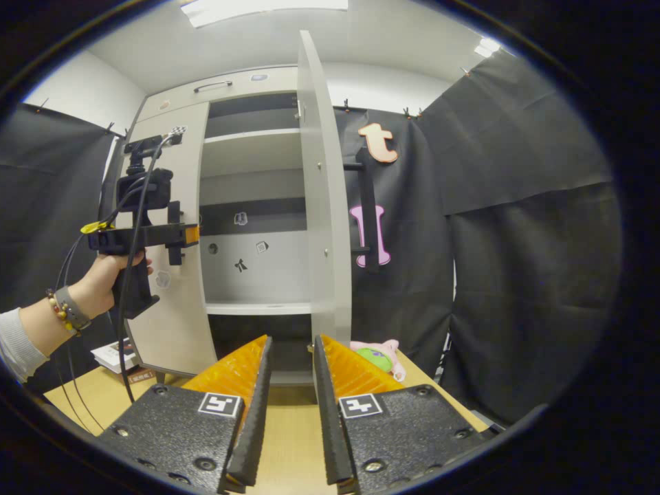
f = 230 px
camera depth of the point at (339, 371) - 96 mm.
the point at (158, 353) range from camera - 381 mm.
foreground pick, the point at (188, 196) vs the point at (223, 269) - The point at (188, 196).
the point at (285, 151) depth estimate - 532 mm.
